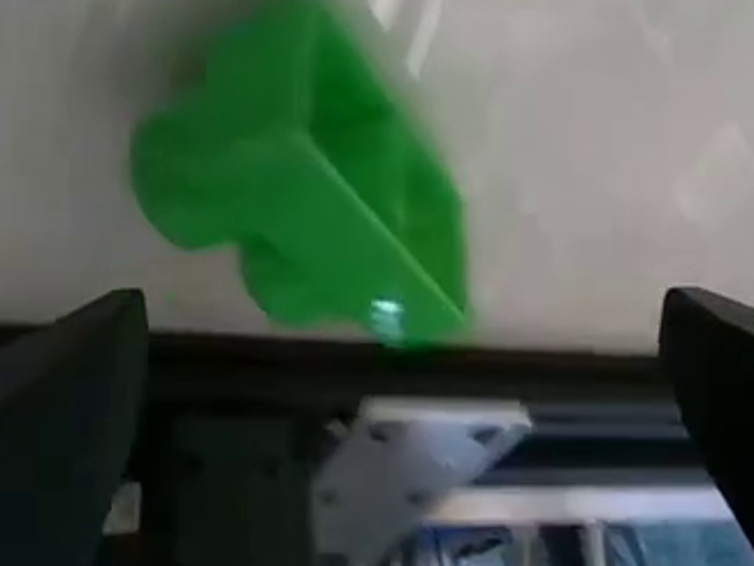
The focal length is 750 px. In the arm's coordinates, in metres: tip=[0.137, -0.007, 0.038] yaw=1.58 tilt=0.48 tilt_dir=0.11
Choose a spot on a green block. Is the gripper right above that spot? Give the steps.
Green block: at (307, 200)
Where the gripper would land: (392, 258)
Gap right in the picture ≈ -0.013 m
Gap up in the picture ≈ 0.013 m
Picture right, in the arm's axes = (cos(yaw), sin(yaw)) = (cos(1.58), sin(1.58)) = (-0.009, 1.000)
Picture up, in the arm's axes = (-sin(yaw), cos(yaw)) = (-1.000, -0.009)
Move = gap right × picture right + gap up × picture up = -0.013 × (-0.009, 1.000) + 0.013 × (-1.000, -0.009) = (-0.013, -0.013) m
Goal = tip + move = (0.137, -0.007) + (-0.013, -0.013) = (0.124, -0.020) m
Distance to move = √((-0.013)² + (-0.013)²) = 0.018 m
Lined up (within 0.02 m)? 0.018 < 0.02, so yes
